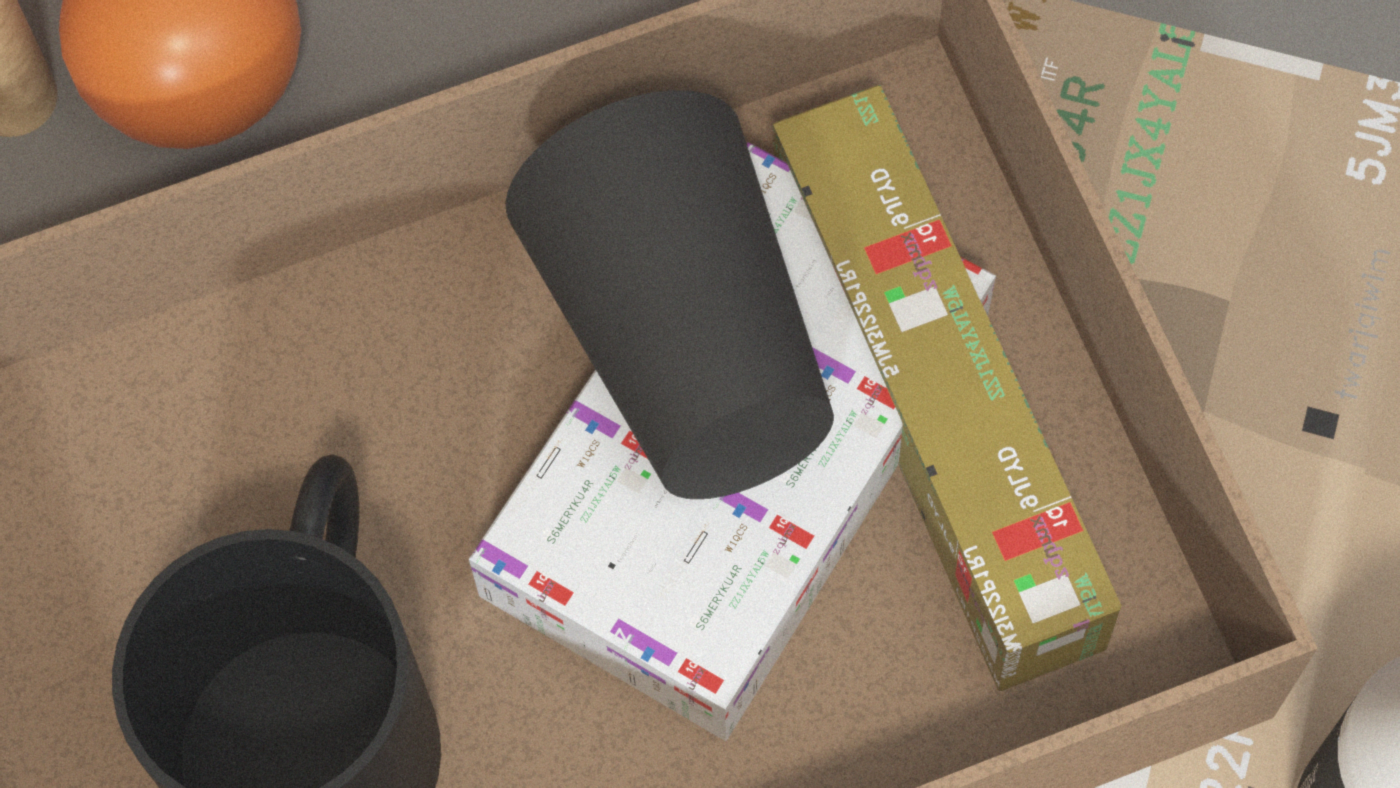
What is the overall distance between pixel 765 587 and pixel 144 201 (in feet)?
0.73

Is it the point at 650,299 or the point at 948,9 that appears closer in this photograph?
the point at 650,299

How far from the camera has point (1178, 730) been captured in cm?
86.1

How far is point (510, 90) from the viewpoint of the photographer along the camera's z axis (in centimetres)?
90.6

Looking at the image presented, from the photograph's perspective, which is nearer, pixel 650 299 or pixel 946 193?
pixel 650 299

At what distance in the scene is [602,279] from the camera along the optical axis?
86.1 cm

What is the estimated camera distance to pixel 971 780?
2.680ft

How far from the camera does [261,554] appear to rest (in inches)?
32.85

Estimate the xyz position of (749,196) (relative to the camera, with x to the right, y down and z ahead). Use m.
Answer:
(0.015, -0.059, 0.877)

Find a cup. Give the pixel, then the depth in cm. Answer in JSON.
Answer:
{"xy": [676, 288], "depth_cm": 85.0}

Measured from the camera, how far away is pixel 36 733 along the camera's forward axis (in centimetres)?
90.0

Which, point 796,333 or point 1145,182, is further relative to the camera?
point 1145,182

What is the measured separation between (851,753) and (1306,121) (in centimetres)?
26.7

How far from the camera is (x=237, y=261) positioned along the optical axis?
94.0cm

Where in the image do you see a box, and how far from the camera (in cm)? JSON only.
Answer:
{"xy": [951, 396], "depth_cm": 88.8}

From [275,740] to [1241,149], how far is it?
0.37 metres

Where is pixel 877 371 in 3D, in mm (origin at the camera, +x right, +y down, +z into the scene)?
(55, -7, 899)

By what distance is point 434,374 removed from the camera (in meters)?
0.94

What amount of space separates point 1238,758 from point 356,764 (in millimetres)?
277
